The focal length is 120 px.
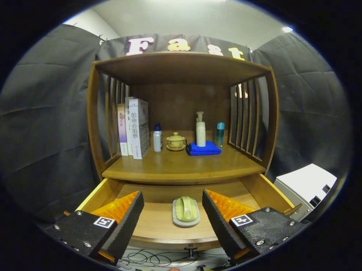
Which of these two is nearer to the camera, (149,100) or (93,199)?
(93,199)

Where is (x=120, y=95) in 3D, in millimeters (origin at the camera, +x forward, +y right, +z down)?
(440, -244, -189)

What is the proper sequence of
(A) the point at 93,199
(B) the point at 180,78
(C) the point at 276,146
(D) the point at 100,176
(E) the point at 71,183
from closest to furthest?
1. (A) the point at 93,199
2. (D) the point at 100,176
3. (B) the point at 180,78
4. (E) the point at 71,183
5. (C) the point at 276,146

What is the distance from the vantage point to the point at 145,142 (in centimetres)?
50.0

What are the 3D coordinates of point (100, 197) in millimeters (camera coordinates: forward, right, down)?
(240, -217, 194)

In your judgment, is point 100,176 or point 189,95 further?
point 189,95

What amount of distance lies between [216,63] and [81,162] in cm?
104.3

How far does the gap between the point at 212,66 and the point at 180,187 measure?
492 mm

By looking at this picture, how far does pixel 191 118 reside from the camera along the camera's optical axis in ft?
2.047

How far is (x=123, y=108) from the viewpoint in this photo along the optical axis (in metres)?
0.430

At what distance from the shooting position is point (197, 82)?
548 millimetres

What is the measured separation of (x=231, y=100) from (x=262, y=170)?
0.429 m

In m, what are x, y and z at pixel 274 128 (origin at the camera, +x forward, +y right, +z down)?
(0.297, 0.287, -0.028)

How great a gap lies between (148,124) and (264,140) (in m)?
1.055

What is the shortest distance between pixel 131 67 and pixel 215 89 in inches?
17.71

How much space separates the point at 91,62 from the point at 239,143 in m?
1.367

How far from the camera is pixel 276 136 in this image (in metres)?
0.296

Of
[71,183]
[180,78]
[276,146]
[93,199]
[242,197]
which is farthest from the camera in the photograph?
[276,146]

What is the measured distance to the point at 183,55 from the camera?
257 mm

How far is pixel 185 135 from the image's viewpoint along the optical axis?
63.8 cm

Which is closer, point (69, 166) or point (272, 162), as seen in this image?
point (69, 166)

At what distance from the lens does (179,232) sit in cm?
21.0

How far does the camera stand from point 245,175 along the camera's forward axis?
0.322 m
